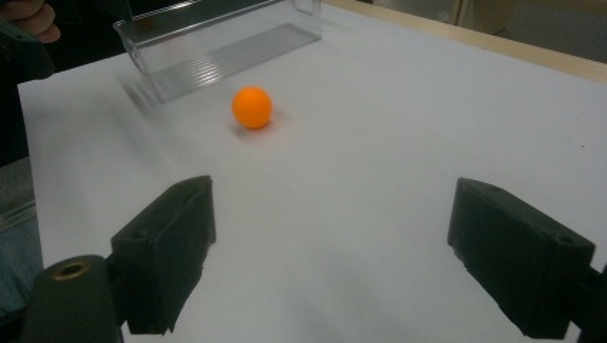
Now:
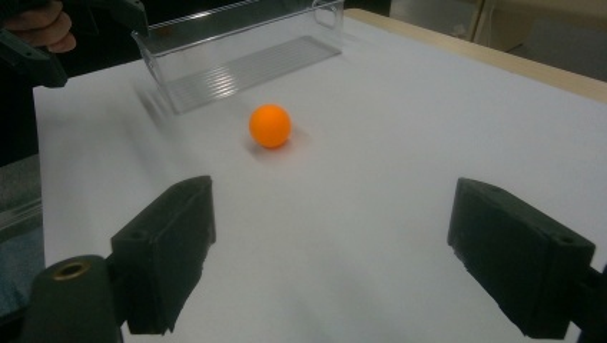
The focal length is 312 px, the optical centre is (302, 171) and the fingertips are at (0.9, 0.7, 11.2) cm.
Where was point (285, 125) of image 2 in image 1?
[267, 105]
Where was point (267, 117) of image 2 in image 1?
[249, 98]
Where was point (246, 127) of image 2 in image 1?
[230, 110]
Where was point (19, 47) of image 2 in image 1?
[9, 31]
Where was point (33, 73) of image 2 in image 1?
[24, 56]
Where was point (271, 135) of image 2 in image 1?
[254, 116]
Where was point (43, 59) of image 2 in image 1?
[33, 41]
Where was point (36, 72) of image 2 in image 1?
[26, 54]
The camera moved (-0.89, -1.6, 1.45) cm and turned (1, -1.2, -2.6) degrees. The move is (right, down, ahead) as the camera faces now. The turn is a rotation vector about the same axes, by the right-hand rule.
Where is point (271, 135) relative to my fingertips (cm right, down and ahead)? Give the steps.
Same point in image 1: (254, 116)
Lens distortion: small
With the camera's turn undone = (254, 116) rotated by (-1, 1.2, 2.6) degrees = (263, 120)
Shift in y = 120 - 135 = -15 px
Pixels from centre = 120 - 171 = -51 px
Depth = (focal length × move down - pixels from centre × move ahead) / shift = (312 × (-1.6) - (-51) × 1.45) / (-15) = (-499.2 - (-73.95)) / (-15) = -425.25 / (-15) = 28.4 cm
Right of the camera = (x - centre x) × depth / focal length = (271 - 302) × 28.4 / 312 = -2.8 cm
Down from the camera = (y - centre y) × depth / focal length = (135 - 171) × 28.4 / 312 = -3.3 cm
Offset = (right, down, depth) - fingertips = (-2.8, -3.3, 28.4) - (0.9, 0.7, 11.2) = (-3.7, -4.0, 17.2) cm
If I closed now, would that point be between the fingertips? no
